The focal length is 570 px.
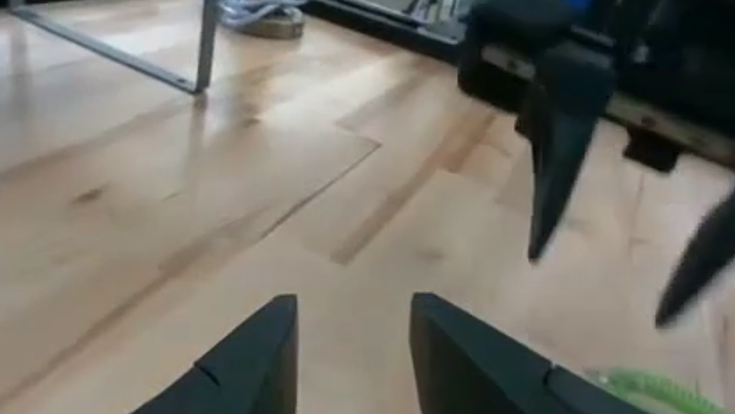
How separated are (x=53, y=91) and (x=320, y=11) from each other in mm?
411

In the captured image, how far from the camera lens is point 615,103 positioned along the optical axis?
0.811 ft

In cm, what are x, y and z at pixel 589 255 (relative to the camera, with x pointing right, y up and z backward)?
(13.3, -3.0, -36.1)

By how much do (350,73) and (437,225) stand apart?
0.26 meters

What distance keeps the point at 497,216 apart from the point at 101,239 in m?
0.24

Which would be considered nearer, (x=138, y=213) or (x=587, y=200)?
(x=138, y=213)

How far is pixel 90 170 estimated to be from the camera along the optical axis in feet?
0.98

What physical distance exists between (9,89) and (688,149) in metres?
0.39

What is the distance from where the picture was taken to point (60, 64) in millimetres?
408

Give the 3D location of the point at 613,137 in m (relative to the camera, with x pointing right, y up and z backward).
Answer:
(0.237, 0.067, -0.581)

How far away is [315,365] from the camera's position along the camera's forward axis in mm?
225

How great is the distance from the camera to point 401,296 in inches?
10.97

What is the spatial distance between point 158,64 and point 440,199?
0.847 feet

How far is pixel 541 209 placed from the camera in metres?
0.23

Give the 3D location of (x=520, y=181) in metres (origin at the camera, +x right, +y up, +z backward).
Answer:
(0.111, 0.019, -0.434)

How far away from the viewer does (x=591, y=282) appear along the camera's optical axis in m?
0.34

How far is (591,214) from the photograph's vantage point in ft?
1.35

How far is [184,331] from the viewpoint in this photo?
8.69 inches

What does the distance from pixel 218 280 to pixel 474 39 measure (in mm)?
155

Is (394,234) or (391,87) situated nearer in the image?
(394,234)

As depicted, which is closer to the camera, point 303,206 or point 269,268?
point 269,268

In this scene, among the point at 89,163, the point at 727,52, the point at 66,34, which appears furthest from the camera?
the point at 66,34

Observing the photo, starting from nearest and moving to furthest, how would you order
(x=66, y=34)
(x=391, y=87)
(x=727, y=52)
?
(x=727, y=52)
(x=66, y=34)
(x=391, y=87)
